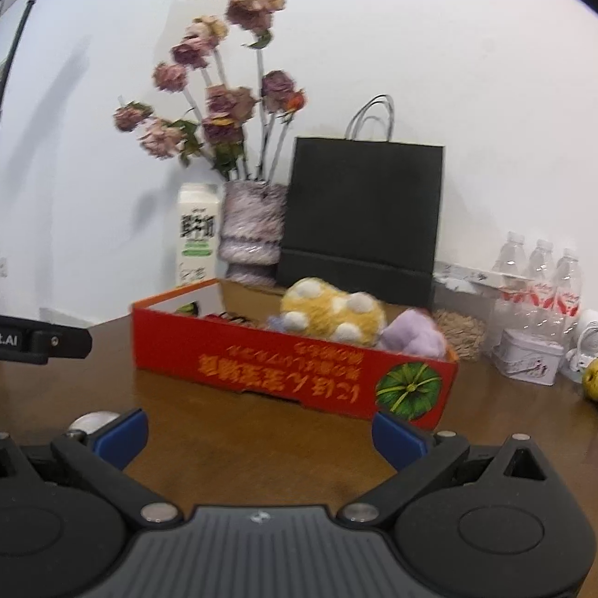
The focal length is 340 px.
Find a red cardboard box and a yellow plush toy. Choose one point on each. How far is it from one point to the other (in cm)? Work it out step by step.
Red cardboard box: at (325, 376), depth ≈ 29.9 cm
Yellow plush toy: at (315, 309), depth ≈ 31.1 cm
Offset in the image plane ≈ 6.0 cm
Depth offset = 31.1 - 29.9 = 1.2 cm
Distance = √(offset in the image plane² + depth offset²) = √(6.0² + 1.2²) = 6.1 cm
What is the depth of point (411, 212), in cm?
45.4
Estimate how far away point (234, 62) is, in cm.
60.7
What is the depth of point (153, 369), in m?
0.359
